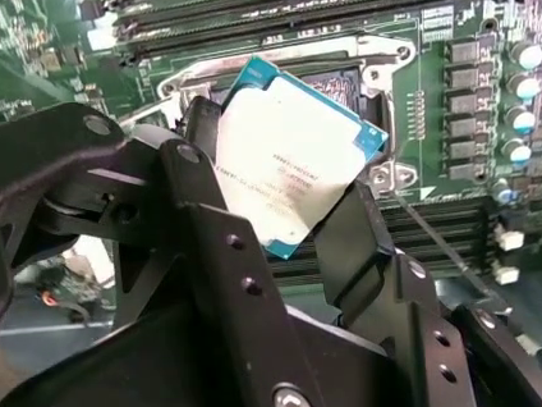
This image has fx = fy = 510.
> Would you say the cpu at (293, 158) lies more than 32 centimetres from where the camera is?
No.
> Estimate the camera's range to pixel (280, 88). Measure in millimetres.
141 millimetres.
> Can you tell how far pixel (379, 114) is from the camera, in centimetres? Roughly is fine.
21 centimetres.
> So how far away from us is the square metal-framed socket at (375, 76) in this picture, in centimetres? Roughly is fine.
20 centimetres.
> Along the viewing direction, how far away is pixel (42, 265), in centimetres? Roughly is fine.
26 centimetres.
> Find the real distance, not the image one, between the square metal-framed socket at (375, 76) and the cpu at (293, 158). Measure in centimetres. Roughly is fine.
7 centimetres.
